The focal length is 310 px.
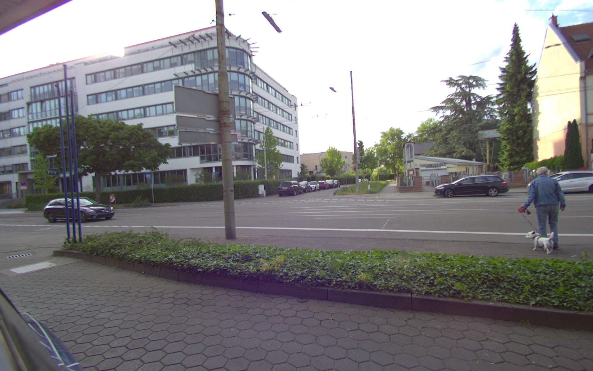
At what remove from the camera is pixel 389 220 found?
12.1m

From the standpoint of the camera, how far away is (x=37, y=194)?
50243mm

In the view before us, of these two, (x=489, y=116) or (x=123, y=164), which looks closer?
(x=123, y=164)

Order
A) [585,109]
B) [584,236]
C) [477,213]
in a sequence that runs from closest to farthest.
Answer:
[584,236], [477,213], [585,109]

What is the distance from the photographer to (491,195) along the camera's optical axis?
72.8ft

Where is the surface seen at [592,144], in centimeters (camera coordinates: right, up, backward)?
(2548, 331, -2613)

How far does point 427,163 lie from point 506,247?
3859 centimetres

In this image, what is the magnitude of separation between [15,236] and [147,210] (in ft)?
40.3

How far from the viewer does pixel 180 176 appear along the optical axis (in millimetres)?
40703

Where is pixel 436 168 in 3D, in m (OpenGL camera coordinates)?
(19.55, 2.07, -41.59)

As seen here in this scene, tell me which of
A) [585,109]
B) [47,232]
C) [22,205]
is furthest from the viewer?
[22,205]

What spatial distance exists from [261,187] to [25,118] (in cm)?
4729

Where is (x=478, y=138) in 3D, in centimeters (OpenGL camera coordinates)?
(3999, 966, -6609)

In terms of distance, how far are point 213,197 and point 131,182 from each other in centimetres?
2083

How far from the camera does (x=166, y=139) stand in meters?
43.6

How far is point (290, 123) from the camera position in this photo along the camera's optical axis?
69.8 meters

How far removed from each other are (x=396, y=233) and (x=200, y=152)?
3810 cm

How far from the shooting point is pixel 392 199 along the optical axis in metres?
24.3

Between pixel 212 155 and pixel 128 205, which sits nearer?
pixel 128 205

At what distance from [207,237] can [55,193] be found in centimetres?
4876

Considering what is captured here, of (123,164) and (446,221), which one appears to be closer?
(446,221)

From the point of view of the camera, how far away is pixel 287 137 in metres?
66.9

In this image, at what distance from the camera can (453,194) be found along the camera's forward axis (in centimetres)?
2316
